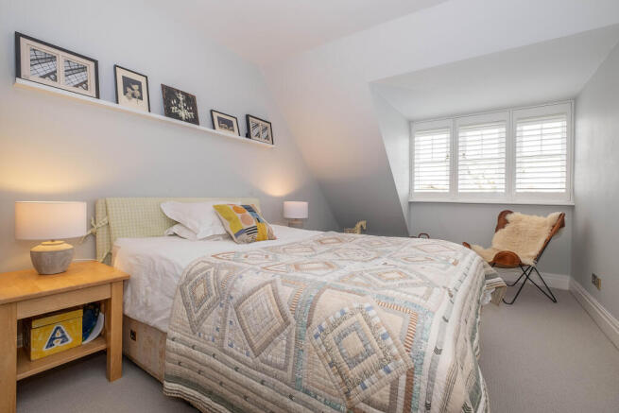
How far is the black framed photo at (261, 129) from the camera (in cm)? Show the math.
Opposite edges: (246, 114), (273, 144)
Real size ≈ 49.8 cm
Apparent size = √((273 - 246)² + (144 - 114)²) = 40 px
Focal length ≈ 260 px
Depth = focal length × real size / apparent size = 260 × 49.8 / 40 = 323.7 cm
